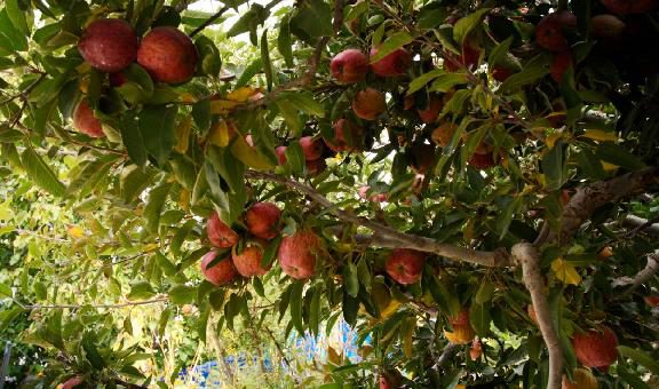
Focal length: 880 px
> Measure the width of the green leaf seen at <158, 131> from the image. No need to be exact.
42 millimeters.
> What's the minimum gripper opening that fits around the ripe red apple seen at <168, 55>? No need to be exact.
71 millimeters.
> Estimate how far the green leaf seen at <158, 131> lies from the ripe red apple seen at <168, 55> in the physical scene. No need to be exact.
109 millimeters.
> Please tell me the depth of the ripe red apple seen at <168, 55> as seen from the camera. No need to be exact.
1163 millimeters.
